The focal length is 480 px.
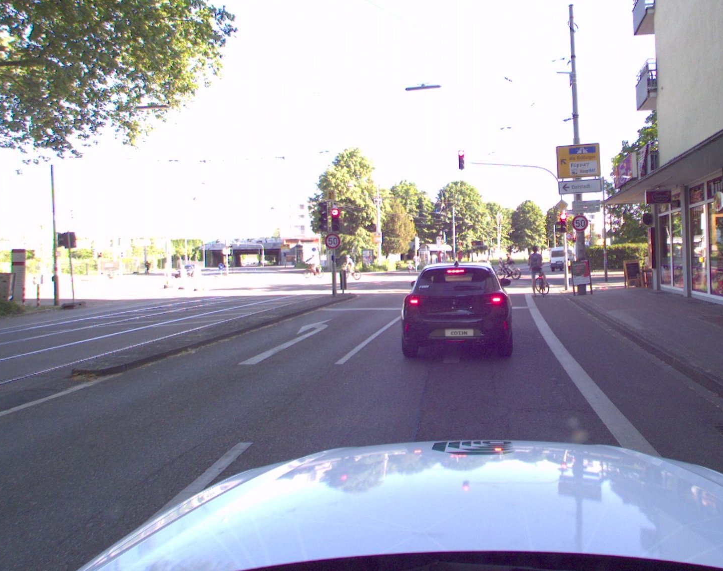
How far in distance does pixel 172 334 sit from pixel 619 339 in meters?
8.99

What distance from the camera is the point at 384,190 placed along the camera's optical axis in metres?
61.5

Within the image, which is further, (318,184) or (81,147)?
(318,184)

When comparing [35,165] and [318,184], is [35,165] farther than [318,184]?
No

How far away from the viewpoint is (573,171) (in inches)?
631

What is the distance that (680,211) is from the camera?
12.2 metres

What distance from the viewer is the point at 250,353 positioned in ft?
27.9

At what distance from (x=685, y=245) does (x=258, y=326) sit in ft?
37.2

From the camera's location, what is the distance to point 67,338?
38.0ft

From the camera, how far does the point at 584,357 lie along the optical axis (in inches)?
267

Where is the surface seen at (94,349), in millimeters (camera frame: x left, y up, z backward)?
(4503, -1069, -9830)

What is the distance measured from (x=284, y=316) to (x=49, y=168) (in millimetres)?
14884

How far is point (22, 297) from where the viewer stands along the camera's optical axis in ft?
72.7

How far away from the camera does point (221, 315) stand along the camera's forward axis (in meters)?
15.0

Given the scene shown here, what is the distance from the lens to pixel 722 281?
32.7 ft

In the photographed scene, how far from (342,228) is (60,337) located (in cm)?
5200

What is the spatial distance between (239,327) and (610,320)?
25.5ft

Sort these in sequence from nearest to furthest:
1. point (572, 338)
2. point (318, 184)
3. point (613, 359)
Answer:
point (613, 359)
point (572, 338)
point (318, 184)

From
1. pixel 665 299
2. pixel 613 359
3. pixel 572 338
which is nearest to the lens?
pixel 613 359

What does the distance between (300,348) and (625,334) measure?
5789 mm

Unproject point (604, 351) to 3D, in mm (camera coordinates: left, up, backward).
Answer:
(-3773, -1029, -6952)

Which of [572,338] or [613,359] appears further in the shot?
[572,338]

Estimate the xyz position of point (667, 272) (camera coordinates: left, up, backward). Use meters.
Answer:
(-9.95, 0.36, -14.03)
